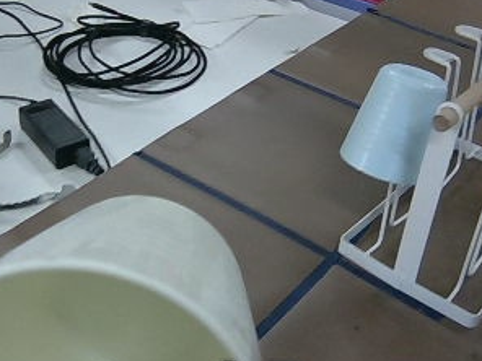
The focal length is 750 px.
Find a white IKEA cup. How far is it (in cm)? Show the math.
Location: (388, 135)
Edges: (374, 175), (413, 67)
Size in pixels = sqrt((413 - 374)^2 + (175 - 67)^2) = 115 px
Physical size: about 9.6 cm
Distance = focal length * physical size / size in pixels = 750 * 9.6 / 115 = 62.6 cm
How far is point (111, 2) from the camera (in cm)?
124.9
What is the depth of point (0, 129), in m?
0.93
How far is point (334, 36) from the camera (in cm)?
102.0
